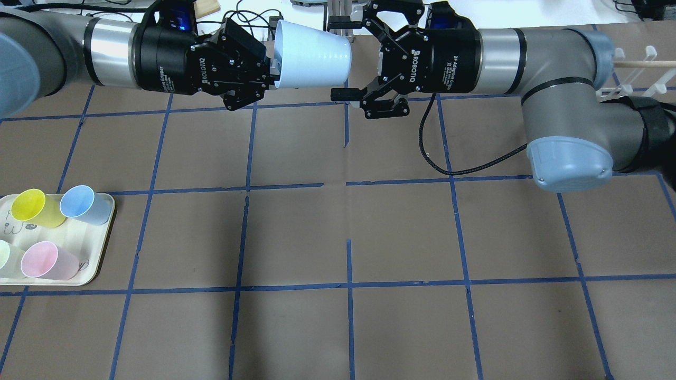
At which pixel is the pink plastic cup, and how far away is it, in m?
(40, 259), 0.801 m
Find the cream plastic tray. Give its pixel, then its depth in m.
(84, 231), 0.867 m
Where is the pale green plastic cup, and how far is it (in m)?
(12, 268), 0.775 m
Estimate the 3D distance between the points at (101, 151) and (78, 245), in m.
0.253
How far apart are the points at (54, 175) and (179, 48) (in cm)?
77.5
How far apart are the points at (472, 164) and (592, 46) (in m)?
0.503
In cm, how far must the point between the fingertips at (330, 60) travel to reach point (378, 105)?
9.3
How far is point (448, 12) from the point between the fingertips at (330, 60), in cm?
16.7
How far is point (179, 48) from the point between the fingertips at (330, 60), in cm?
17.3
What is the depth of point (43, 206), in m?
0.821
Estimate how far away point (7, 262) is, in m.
0.770
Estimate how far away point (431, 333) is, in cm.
74.1
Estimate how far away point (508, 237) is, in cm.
80.8
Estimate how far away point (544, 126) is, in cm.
39.6
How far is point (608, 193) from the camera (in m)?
0.837
